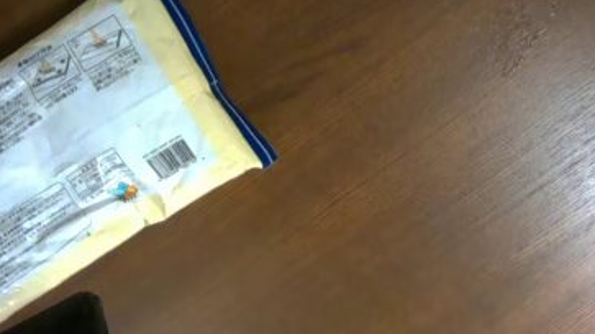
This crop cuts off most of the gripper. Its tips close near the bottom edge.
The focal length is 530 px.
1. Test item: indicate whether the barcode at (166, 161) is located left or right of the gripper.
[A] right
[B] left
B
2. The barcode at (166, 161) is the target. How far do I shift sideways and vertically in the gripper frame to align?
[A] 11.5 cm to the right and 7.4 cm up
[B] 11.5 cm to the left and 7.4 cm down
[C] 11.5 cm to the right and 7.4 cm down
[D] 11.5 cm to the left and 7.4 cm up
B
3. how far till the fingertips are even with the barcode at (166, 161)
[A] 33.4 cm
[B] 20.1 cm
B
